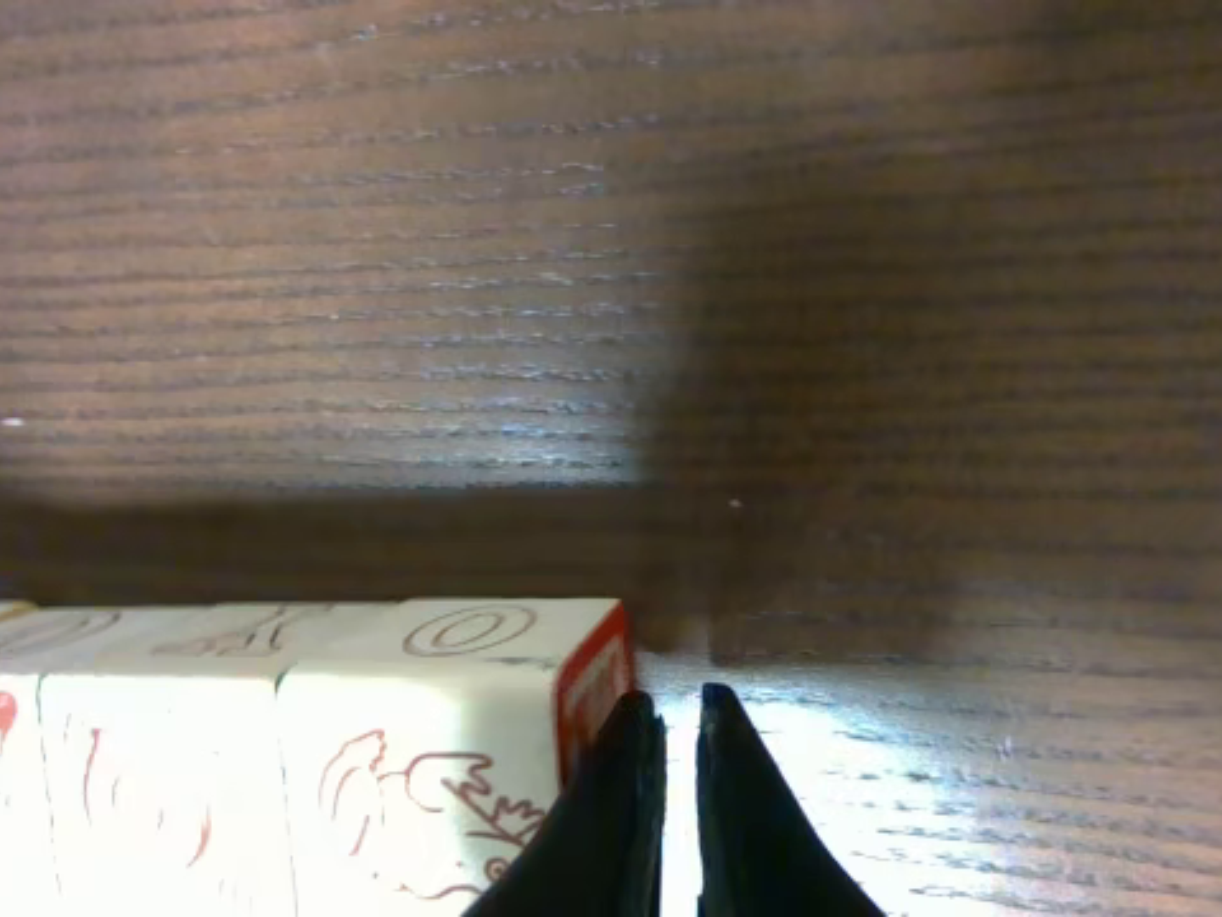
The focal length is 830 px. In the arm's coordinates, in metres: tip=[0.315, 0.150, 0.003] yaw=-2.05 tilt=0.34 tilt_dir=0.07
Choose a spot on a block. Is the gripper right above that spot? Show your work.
Block: at (446, 709)
Where the gripper would land: (674, 707)
Error right in the image: about -0.018 m
Error up in the image: about 0.012 m
Image right, in the arm's axes = (cos(yaw), sin(yaw)) = (cos(-2.05), sin(-2.05)) = (-0.461, -0.887)
Image up, in the arm's axes = (-sin(yaw), cos(yaw)) = (0.887, -0.461)
Move = error right * image right + error up * image up = -0.018 * (-0.461, -0.887) + 0.012 * (0.887, -0.461) = (0.019, 0.010) m
Goal = tip + move = (0.315, 0.150) + (0.019, 0.010) = (0.334, 0.160) m
Length of the move = sqrt(0.019^2 + 0.010^2) = 0.021 m
Lined up (within 0.02 m)? 0.021 >= 0.02, so no
